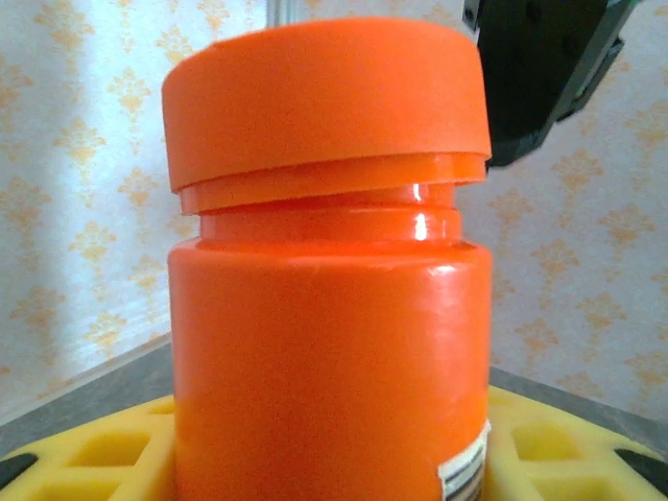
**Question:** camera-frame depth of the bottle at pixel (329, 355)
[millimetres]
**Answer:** Roughly 48 millimetres.

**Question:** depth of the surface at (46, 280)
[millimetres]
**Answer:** Roughly 481 millimetres.

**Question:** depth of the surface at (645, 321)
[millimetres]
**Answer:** Roughly 534 millimetres.

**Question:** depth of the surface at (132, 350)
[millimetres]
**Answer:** Roughly 593 millimetres.

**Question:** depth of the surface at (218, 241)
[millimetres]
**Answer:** Roughly 56 millimetres.

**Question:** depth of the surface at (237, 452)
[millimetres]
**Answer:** Roughly 52 millimetres.

